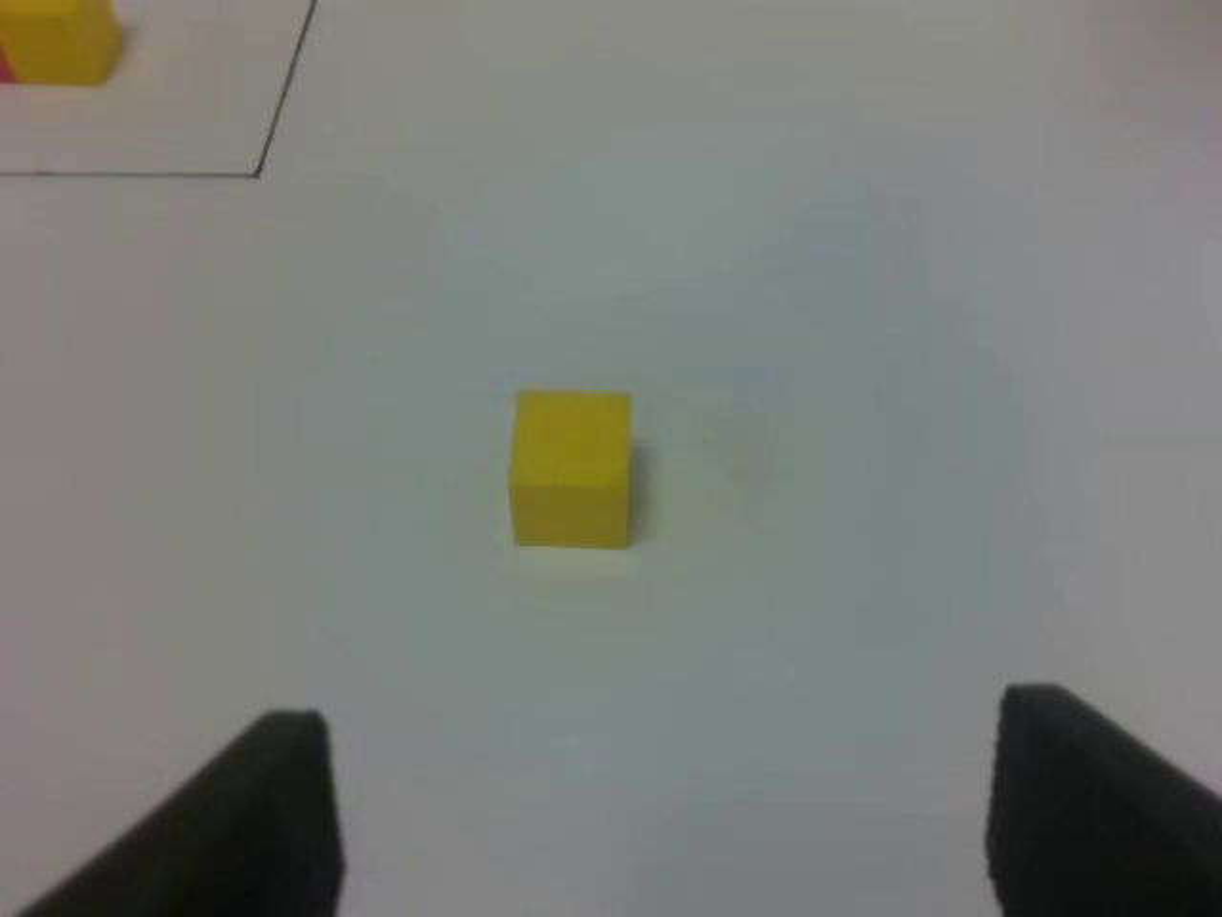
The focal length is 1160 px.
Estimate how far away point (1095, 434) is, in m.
0.442
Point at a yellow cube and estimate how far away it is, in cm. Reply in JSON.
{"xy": [575, 434], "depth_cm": 39.1}
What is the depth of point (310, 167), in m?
0.529
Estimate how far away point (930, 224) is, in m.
0.513
